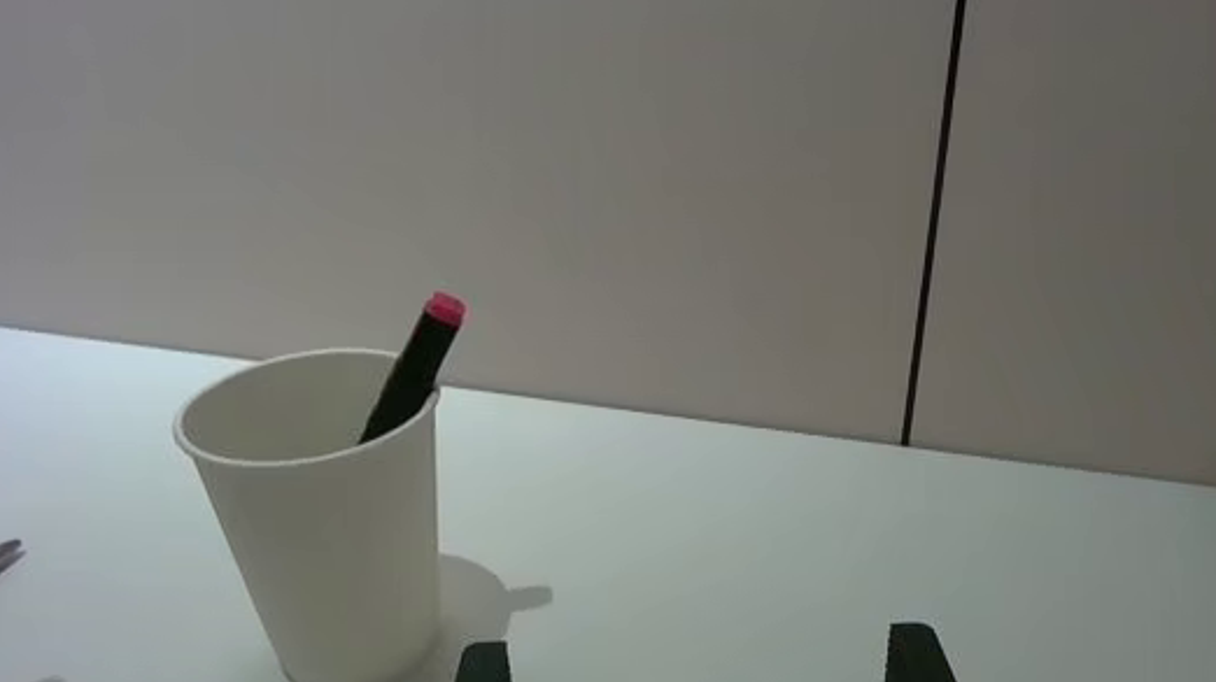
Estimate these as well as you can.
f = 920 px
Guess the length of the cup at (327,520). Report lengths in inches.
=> 5
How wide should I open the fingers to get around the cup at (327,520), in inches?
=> 3
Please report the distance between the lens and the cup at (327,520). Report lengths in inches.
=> 12
